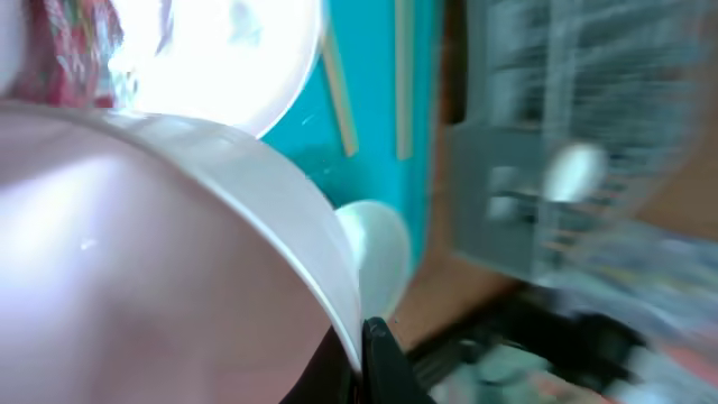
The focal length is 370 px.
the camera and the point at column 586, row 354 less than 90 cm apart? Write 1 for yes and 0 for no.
1
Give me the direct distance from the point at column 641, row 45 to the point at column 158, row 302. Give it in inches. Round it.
28 in
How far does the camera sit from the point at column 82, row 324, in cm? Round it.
I'd say 12 cm.
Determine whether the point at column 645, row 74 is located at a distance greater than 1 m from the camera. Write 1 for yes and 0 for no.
0
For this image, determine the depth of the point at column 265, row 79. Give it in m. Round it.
Roughly 0.22 m from the viewpoint.
